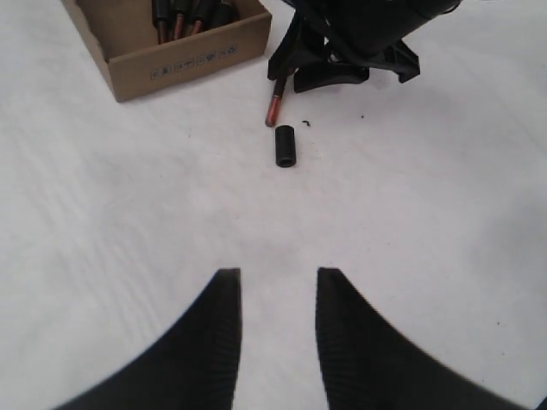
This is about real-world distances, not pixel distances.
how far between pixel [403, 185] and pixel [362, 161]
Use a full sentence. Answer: Pixel [362, 161] lies at a distance from pixel [403, 185] of about 42 mm.
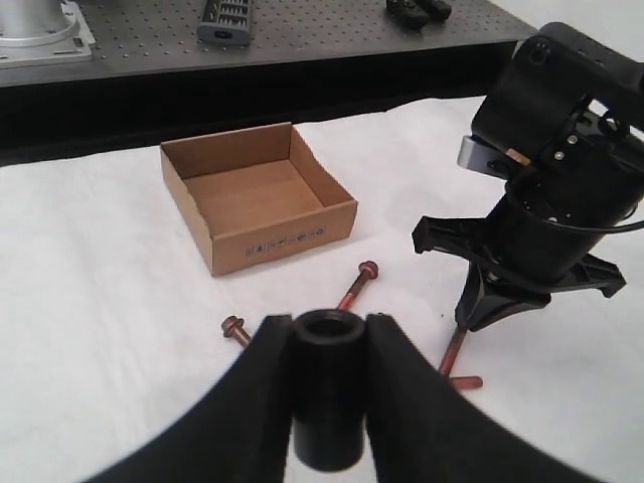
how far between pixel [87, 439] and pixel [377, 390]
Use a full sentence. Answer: Pixel [377, 390] lies at a distance from pixel [87, 439] of about 313 mm.
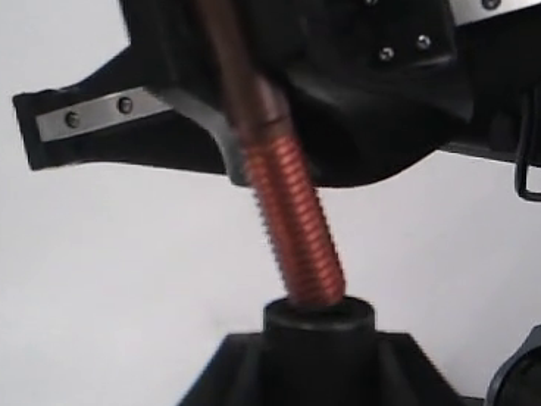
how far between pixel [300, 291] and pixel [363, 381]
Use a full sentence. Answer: Pixel [363, 381] lies at a distance from pixel [300, 291] of about 16 mm.
